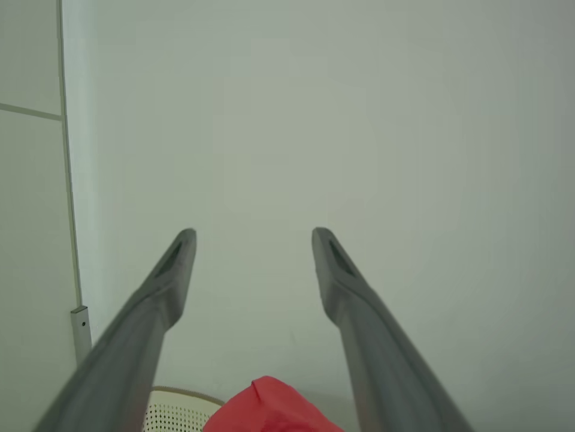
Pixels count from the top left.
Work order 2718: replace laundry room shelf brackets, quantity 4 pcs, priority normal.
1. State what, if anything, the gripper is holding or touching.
The gripper isn't holding or touching anything.
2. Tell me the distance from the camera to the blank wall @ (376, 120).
approx. 54.6 cm
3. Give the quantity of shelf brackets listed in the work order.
4 pcs
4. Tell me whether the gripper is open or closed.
The gripper is open.
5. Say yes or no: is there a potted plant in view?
No, there isn't.
